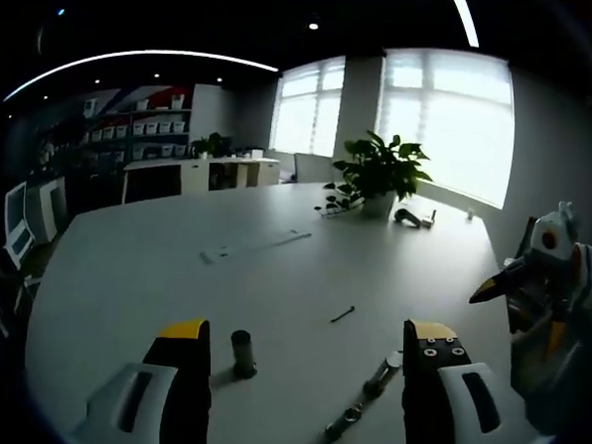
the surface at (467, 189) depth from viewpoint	173 centimeters
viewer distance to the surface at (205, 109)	420 centimeters
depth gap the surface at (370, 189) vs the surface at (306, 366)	55 centimeters
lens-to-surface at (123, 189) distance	200 centimeters
